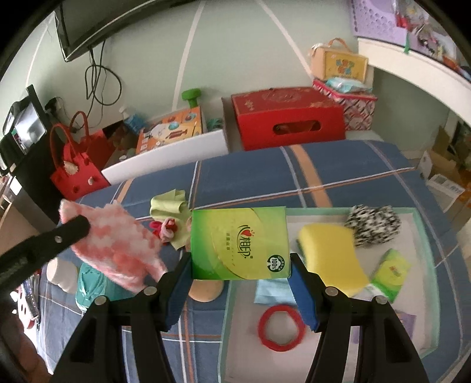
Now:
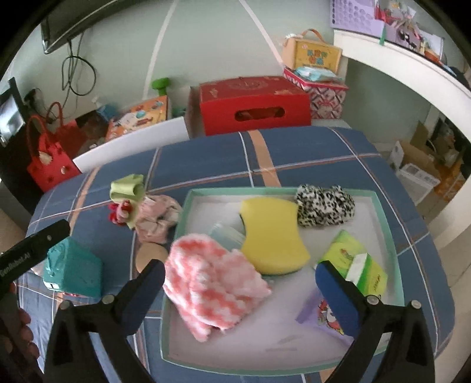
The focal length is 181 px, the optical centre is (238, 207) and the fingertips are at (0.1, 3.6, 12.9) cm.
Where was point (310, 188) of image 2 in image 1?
[363, 208]
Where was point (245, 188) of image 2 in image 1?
[299, 209]
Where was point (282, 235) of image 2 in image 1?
[343, 260]
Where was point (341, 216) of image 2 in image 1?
[389, 234]
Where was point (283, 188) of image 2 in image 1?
[336, 209]
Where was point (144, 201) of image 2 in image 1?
[191, 220]
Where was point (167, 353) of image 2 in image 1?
[223, 377]
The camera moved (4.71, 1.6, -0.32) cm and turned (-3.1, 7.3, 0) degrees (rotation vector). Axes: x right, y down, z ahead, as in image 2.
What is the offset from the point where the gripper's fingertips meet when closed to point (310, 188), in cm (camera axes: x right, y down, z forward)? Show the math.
Same point in image 1: (363, 208)
Lens distortion: too large to triangulate
Depth by eye ≈ 22.4 cm
Right of the camera ≈ 9.4 cm
Down from the camera ≈ -2.6 cm
From the fingertips = (right, down, depth) − fingertips = (9.4, -2.6, 22.4) − (0.1, 3.6, 12.9) = (9.3, -6.2, 9.5) cm
Between the fingers? no
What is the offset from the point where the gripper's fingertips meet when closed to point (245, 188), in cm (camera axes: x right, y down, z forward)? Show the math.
Same point in image 1: (299, 209)
Lens distortion: too large to triangulate
Depth by eye ≈ 25.1 cm
Right of the camera = (x − centre x) × depth / focal length = (245 − 238) × 25.1 / 181 = 1.0 cm
Down from the camera = (y − centre y) × depth / focal length = (188 − 207) × 25.1 / 181 = -2.6 cm
From the fingertips = (right, down, depth) − fingertips = (1.0, -2.6, 25.1) − (0.1, 3.6, 12.9) = (0.9, -6.2, 12.2) cm
Between the fingers? no
